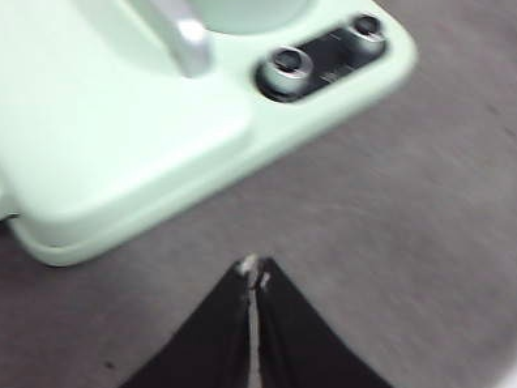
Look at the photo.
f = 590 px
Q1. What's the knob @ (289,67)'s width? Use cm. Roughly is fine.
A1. approximately 4 centimeters

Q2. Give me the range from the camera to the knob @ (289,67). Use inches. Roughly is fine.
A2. approximately 17 inches

